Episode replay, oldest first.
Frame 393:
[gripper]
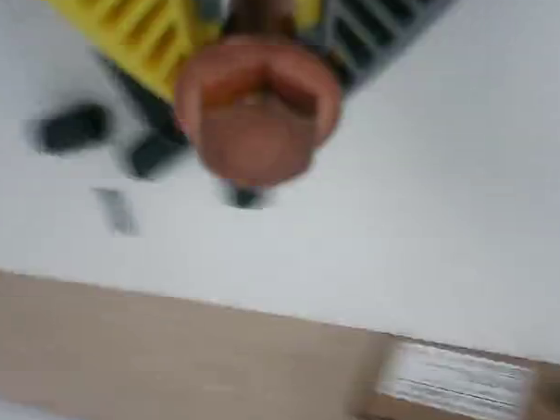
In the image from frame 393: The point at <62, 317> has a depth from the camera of 264 millimetres.
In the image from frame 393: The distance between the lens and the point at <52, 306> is 268 millimetres.
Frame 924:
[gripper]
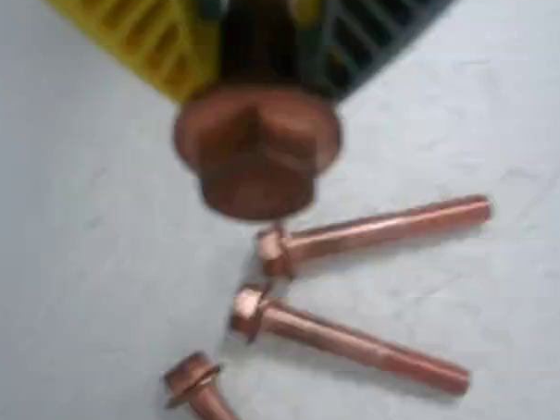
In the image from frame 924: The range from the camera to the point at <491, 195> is 266 millimetres.
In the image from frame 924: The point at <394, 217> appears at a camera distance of 257 millimetres.
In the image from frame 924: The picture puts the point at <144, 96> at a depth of 267 millimetres.
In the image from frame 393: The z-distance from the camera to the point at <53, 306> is 268 millimetres.
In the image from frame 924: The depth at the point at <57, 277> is 276 millimetres.
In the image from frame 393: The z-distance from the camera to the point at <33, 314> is 261 millimetres.
